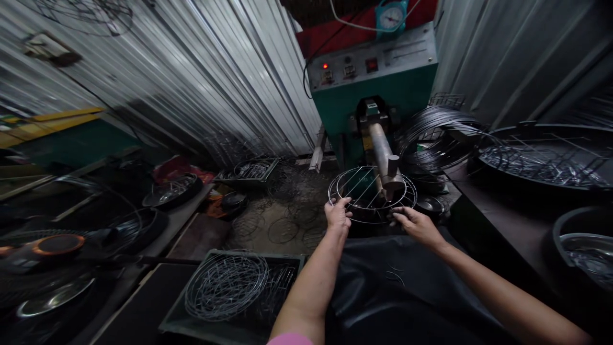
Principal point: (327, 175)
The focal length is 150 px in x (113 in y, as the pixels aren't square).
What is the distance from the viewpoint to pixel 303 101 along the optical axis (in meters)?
1.078

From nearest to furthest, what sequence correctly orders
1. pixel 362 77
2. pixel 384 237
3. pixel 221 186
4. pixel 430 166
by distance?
pixel 362 77 → pixel 384 237 → pixel 430 166 → pixel 221 186

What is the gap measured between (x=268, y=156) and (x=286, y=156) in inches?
7.46

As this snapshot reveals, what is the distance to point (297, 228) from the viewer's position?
1148 mm

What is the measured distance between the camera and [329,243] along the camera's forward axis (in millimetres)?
330

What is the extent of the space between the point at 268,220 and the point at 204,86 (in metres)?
1.389

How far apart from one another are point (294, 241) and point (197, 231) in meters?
0.691

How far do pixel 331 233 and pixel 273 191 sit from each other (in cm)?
112.4

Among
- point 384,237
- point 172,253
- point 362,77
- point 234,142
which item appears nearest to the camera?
point 362,77

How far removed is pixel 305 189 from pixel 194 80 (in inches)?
49.87

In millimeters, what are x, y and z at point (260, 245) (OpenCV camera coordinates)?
(-505, 701, 1138)

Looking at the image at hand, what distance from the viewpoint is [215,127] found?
4.479ft

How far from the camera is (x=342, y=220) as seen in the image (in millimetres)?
361

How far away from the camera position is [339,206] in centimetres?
38.2

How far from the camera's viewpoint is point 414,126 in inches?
18.36

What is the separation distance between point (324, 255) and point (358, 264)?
21.7 cm

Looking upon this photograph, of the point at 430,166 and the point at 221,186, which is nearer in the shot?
the point at 430,166

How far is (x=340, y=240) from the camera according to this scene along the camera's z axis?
0.341 meters

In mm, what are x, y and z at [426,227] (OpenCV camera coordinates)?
(196, 138, 301)

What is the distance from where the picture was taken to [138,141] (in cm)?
119.8

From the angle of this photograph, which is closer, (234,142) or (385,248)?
(385,248)

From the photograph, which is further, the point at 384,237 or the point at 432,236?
the point at 384,237

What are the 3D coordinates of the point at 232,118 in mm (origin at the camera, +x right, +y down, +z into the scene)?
(-781, -616, 1247)
